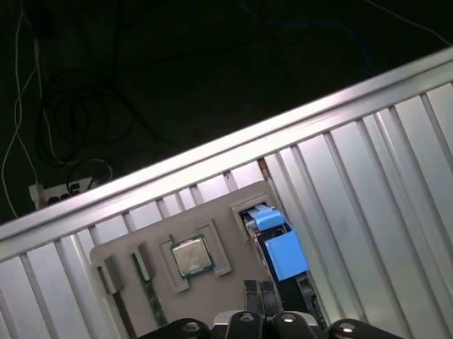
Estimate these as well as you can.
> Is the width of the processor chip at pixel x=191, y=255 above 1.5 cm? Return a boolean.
True
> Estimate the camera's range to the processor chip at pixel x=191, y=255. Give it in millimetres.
It's roughly 344 mm from the lens.
